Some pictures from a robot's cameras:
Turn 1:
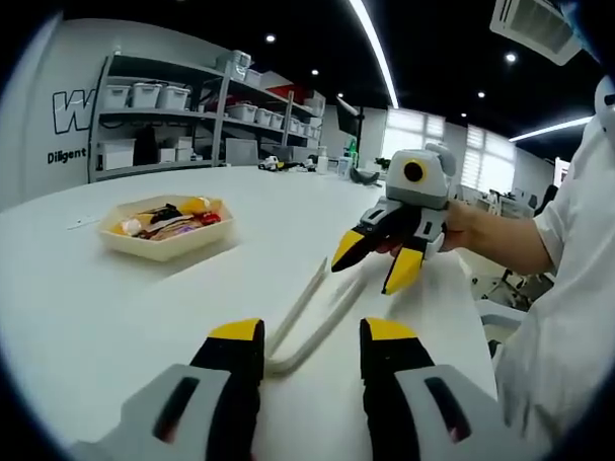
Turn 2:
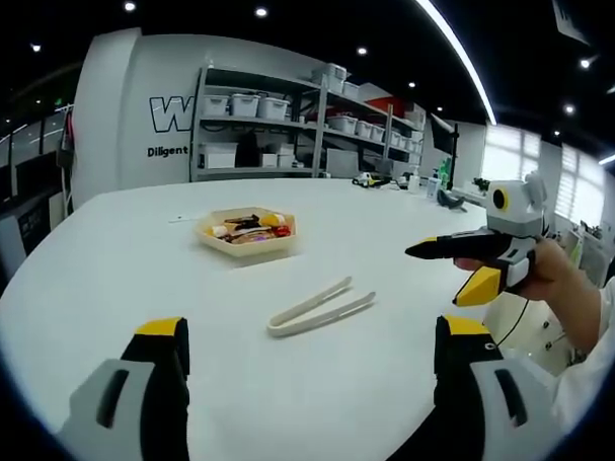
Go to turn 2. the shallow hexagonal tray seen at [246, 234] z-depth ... 14.9 inches.
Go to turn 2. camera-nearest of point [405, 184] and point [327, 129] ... Point [405, 184].
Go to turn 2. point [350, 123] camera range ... 109.2 inches.
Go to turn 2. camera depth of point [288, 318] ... 8.9 inches.
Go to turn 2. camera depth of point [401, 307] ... 10.0 inches.
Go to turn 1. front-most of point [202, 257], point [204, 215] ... Point [202, 257].
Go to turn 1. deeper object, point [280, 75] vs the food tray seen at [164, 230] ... Point [280, 75].
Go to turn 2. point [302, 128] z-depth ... 94.3 inches.
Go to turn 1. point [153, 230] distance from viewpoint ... 8.5 inches.
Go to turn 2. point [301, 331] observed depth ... 8.3 inches.
